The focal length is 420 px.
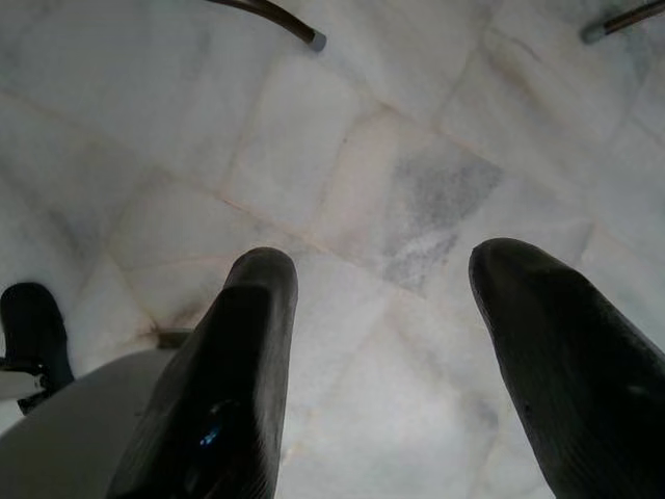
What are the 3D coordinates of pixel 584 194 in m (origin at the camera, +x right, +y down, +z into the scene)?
(0.420, -0.089, 0.700)

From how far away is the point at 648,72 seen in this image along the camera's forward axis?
730mm

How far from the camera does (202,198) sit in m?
0.62

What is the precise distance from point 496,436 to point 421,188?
41.1 cm

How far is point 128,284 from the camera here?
1.972 feet

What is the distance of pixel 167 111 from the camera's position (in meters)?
0.61

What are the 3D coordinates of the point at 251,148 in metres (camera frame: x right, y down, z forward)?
(-0.125, -0.150, 0.628)

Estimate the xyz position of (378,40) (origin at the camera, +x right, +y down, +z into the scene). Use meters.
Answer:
(0.069, -0.328, 0.656)

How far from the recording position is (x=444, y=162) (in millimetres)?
665

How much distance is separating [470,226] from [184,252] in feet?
1.45

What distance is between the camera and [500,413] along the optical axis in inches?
26.24

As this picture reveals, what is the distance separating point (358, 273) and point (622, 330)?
581 millimetres

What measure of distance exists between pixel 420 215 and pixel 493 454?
0.40 metres

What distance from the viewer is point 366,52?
0.65 meters

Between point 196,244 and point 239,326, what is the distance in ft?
1.90

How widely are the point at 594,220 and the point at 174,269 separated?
2.246ft

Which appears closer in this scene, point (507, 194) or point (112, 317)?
point (112, 317)

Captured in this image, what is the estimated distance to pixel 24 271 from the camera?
1.921 feet

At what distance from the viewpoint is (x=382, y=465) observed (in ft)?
2.10

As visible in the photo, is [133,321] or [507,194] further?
[507,194]
